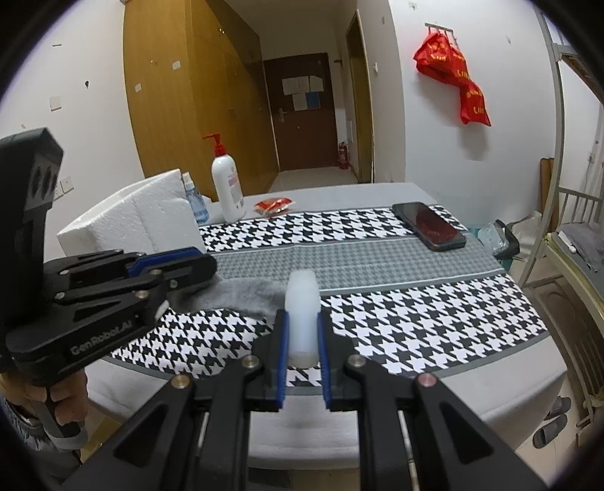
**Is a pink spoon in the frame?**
No

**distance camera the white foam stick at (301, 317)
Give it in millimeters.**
129 mm

